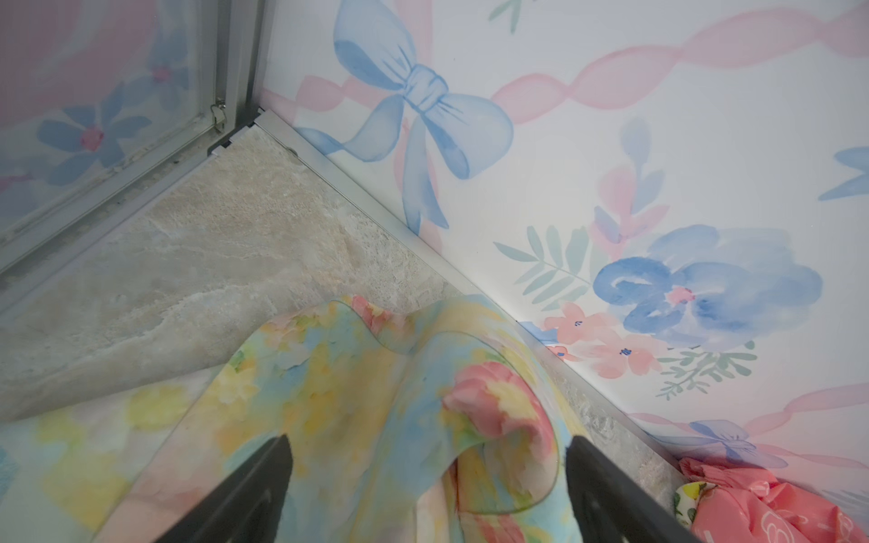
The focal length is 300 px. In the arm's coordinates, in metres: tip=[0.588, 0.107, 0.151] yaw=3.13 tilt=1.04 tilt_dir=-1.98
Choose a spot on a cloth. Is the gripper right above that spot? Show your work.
Cloth: at (427, 419)
Going straight down, the gripper lands at: (406, 453)
Gap right in the image ≈ 0.007 m
Gap up in the image ≈ 0.010 m
Image right, in the arm's axes = (cos(yaw), sin(yaw)) = (cos(3.13), sin(3.13)) = (-1.000, 0.012)
Image up, in the arm's axes = (-sin(yaw), cos(yaw)) = (-0.012, -1.000)
Move = gap right * image right + gap up * image up = 0.007 * (-1.000, 0.012) + 0.010 * (-0.012, -1.000) = (-0.007, -0.010) m
Goal = tip + move = (0.588, 0.107) + (-0.007, -0.010) = (0.581, 0.097) m
Distance to move = sqrt((-0.007)^2 + (-0.010)^2) = 0.012 m
Lined up (within 0.02 m)? 0.012 < 0.02, so yes
